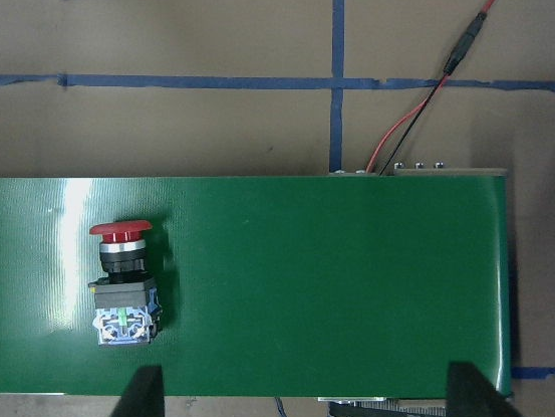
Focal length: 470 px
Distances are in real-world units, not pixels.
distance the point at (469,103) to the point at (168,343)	30.7 cm
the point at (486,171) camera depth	32.4 cm
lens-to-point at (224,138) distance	39.5 cm
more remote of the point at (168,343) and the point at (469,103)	The point at (469,103)
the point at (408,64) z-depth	39.7 cm
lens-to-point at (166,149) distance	39.5 cm
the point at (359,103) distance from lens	39.6 cm
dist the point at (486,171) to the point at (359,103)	12.1 cm
